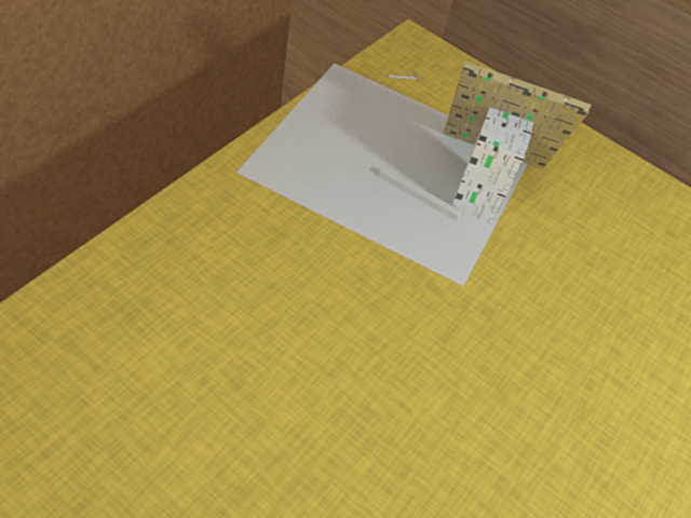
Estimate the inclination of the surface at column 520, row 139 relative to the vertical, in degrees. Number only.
90
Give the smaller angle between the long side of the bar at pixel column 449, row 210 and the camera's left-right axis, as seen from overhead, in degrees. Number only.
33
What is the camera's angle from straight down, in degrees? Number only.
38
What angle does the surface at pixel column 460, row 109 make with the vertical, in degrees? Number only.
29
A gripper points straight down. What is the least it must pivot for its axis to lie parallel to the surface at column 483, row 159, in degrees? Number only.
0
